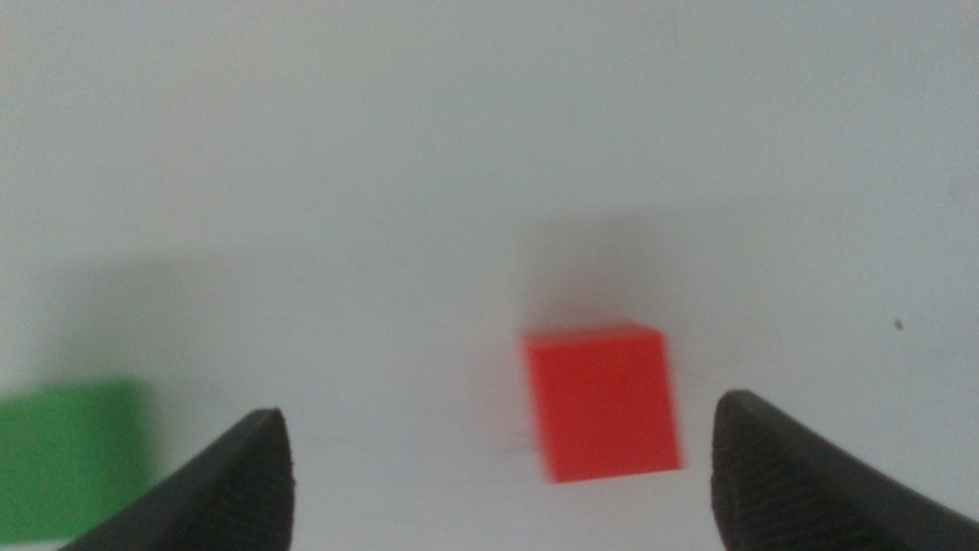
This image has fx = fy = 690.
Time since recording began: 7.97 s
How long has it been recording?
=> It has been recording for 7.97 s.
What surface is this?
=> It is a plain, pale grey or white surface.
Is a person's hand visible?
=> No, there isn't one.
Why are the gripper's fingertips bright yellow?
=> They aren't yellow; the gripper's fingertips are black or dark grey.
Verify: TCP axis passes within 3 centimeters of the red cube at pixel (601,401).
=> nope
